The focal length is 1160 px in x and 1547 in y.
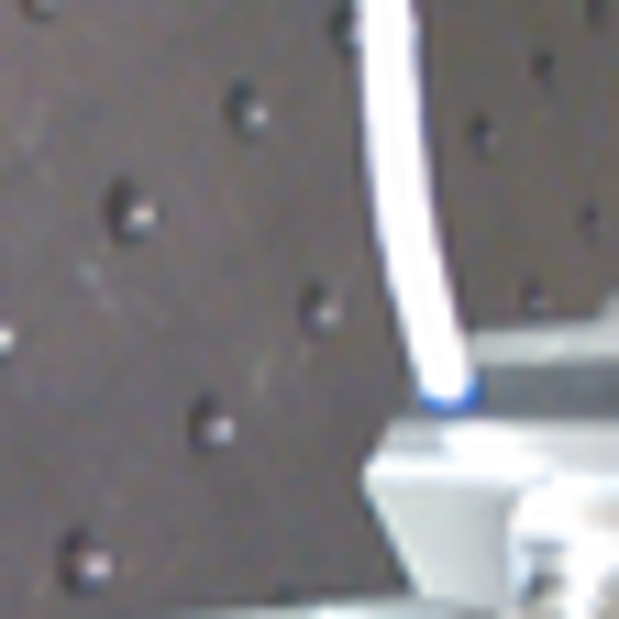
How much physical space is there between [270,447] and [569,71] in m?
0.10

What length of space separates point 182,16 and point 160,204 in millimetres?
21

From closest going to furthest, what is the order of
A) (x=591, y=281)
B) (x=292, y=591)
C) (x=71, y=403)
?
(x=71, y=403), (x=292, y=591), (x=591, y=281)

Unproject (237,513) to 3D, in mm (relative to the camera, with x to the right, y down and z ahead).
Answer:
(-10, 21, 160)

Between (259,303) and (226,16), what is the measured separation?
0.105ft

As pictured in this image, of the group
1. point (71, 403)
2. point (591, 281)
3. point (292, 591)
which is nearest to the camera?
point (71, 403)

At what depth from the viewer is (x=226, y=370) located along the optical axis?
0.528 feet

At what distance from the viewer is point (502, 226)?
209 mm

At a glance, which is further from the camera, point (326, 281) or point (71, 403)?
point (326, 281)

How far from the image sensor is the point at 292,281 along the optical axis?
0.563ft

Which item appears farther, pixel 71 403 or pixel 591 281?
pixel 591 281

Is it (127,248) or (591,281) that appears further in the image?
(591,281)

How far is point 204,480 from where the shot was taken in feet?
0.51

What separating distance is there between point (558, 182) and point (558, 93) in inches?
0.54

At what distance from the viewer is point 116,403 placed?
0.485 feet

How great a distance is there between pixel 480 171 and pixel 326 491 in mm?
58

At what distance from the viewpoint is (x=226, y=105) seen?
0.563 feet

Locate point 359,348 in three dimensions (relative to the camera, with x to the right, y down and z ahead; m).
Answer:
(0.008, 0.005, 0.180)

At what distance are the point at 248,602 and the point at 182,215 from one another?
0.136 ft

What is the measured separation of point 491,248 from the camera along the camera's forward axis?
20.5 centimetres

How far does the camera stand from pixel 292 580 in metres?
0.17

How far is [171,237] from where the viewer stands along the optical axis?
0.16m

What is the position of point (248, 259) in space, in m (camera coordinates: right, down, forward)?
(-0.009, -0.005, 0.166)
